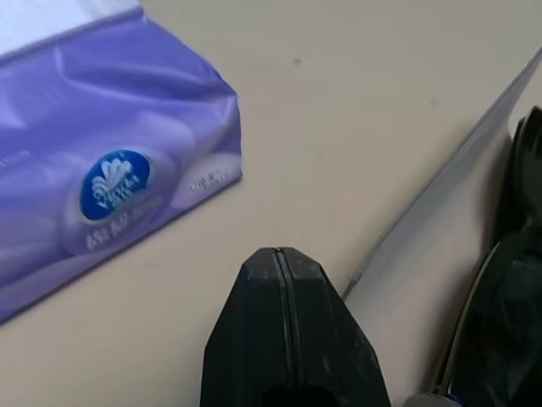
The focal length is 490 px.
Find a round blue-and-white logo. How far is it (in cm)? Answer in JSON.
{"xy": [118, 176], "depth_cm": 16.3}
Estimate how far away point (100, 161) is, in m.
0.159
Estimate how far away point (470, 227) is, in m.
0.186
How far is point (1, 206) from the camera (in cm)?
14.6
